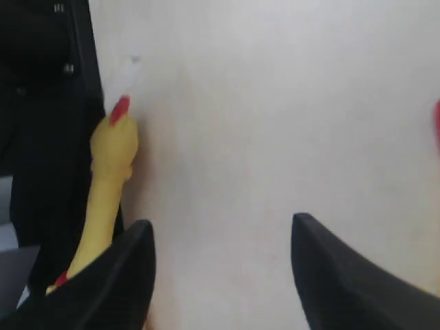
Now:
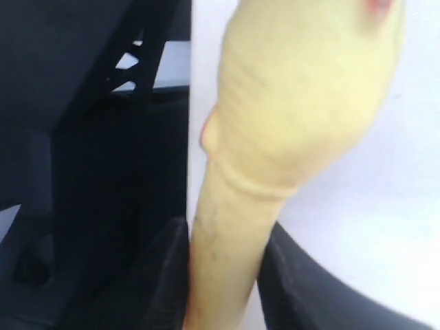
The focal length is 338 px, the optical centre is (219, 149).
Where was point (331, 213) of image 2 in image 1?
[196, 198]
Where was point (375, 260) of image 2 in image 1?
[223, 220]
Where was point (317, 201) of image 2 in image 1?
[188, 193]
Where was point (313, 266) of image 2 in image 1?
on the gripper
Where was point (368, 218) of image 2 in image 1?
[214, 196]
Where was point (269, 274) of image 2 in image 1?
on the gripper
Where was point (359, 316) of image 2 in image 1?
on the gripper
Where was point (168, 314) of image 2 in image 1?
on the gripper
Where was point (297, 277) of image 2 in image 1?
on the gripper
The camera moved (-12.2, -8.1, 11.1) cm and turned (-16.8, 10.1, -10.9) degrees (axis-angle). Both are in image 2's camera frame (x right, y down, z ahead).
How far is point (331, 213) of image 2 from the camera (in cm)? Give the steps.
In image 1: (196, 198)
Lens distortion: small
With the camera's turn undone = (196, 198) rotated by (16.8, -10.1, 10.9) degrees = (135, 87)
Shift in x = 135 - 331 = -196 px
Pixels from centre = 135 - 219 = -84 px
Depth = (focal length * move right - pixels from centre * move ahead) / shift = (338 * (-12.2) - (-84) * 11.1) / (-196) = (-4123.6 - (-932.4)) / (-196) = -3191.2 / (-196) = 16.3 cm
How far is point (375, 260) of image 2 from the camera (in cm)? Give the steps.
In image 1: (223, 220)
Lens distortion: small
With the camera's turn undone = (223, 220) rotated by (16.8, -10.1, 10.9) degrees = (159, 114)
Shift in x = 159 - 375 = -216 px
Pixels from centre = 159 - 219 = -60 px
Depth = (focal length * move right - pixels from centre * move ahead) / shift = (338 * (-12.2) - (-60) * 11.1) / (-216) = (-4123.6 - (-666)) / (-216) = -3457.6 / (-216) = 16.0 cm
